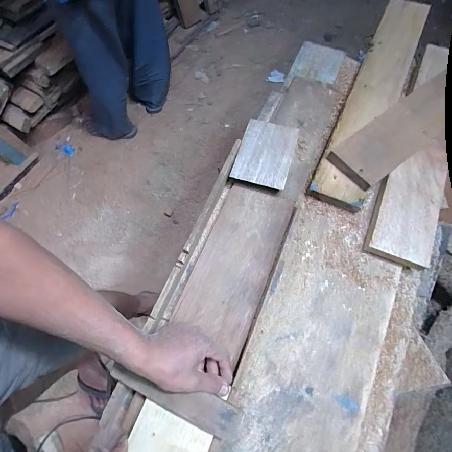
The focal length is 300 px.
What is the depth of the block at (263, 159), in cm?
59.0
